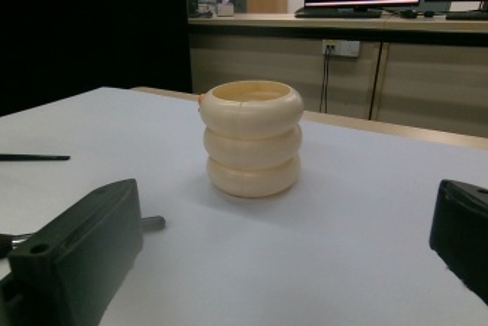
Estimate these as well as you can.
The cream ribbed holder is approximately 9 centimeters in width.
